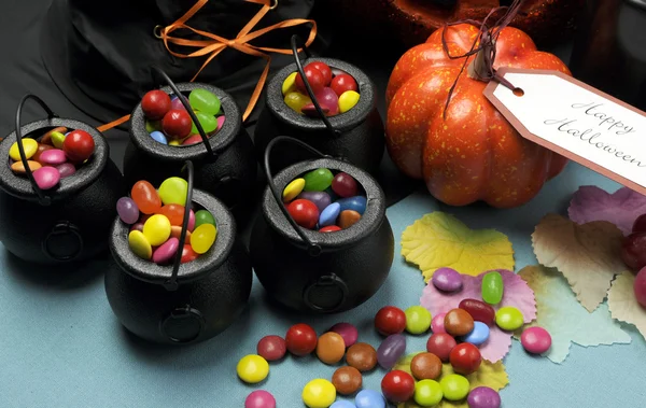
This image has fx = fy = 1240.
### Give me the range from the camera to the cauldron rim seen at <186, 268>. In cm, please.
Somewhere near 54.6 cm.

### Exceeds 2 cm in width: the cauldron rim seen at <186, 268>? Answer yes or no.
yes

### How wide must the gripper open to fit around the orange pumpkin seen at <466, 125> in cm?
It measures about 9.8 cm.

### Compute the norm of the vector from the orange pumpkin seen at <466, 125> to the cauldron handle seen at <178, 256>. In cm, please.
The distance is about 16.1 cm.

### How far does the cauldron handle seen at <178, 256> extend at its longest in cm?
Probably 5.7 cm.

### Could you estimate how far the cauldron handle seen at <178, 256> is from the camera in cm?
Roughly 53.8 cm from the viewpoint.

